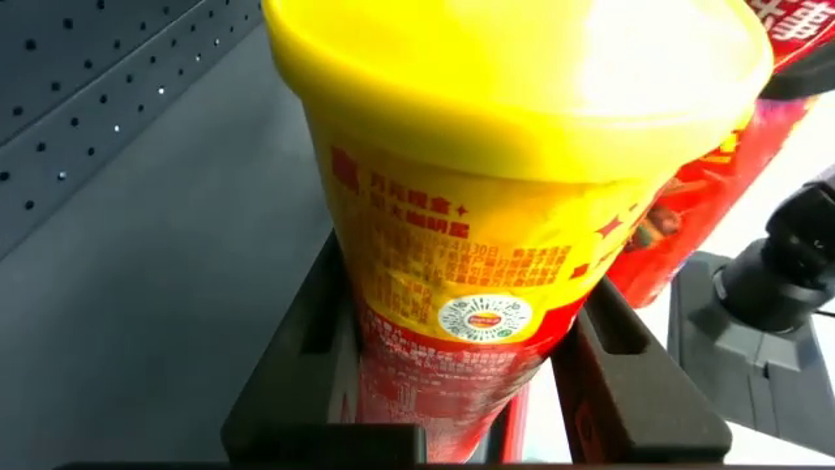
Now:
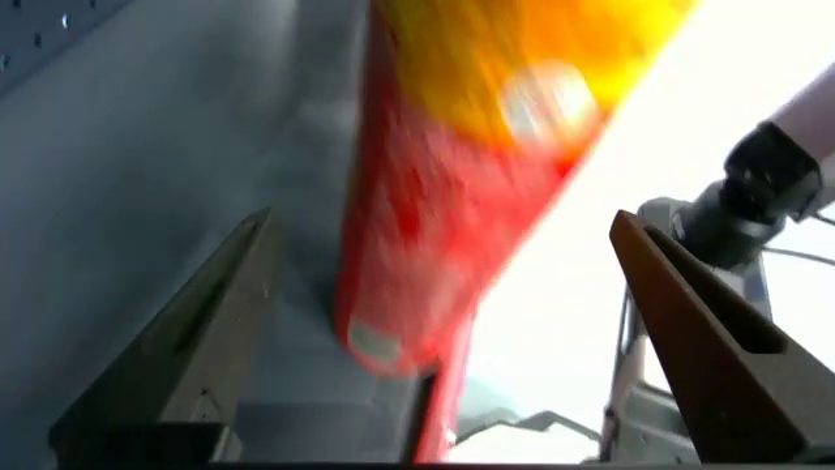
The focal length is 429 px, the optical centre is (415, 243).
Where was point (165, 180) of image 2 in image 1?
[206, 288]
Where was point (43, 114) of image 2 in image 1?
[89, 223]
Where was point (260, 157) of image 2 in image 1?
[299, 256]
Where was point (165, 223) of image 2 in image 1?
[208, 337]
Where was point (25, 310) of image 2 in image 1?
[71, 444]
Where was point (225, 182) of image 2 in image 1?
[265, 286]
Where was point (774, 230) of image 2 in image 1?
[827, 296]
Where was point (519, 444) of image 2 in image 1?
out of view
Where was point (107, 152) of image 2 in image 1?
[150, 260]
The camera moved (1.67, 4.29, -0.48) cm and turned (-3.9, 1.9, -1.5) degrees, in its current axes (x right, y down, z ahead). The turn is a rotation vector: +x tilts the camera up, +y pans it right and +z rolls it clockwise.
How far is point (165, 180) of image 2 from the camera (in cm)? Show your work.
In image 1: (206, 288)
Lens distortion: small
Without the rotation = (206, 288) rotated by (3.9, -1.9, 1.5) degrees = (188, 253)
Shift in y = 253 - 180 = 73 px
Pixels from centre = 253 - 243 = 10 px
Depth = (focal length · move down - pixels from centre · move ahead) / shift = (429 · 4.29 - 10 · (-0.48)) / 73 = (1840.41 - (-4.8)) / 73 = 1845.21 / 73 = 25.3 cm
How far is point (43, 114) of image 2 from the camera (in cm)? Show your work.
In image 1: (89, 223)
Lens distortion: small
Without the rotation = (89, 223) rotated by (3.9, -1.9, 1.5) degrees = (65, 184)
Shift in y = 184 - 114 = 70 px
Pixels from centre = 184 - 243 = -59 px
Depth = (focal length · move down - pixels from centre · move ahead) / shift = (429 · 4.29 - (-59) · (-0.48)) / 70 = (1840.41 - 28.32) / 70 = 1812.09 / 70 = 25.9 cm
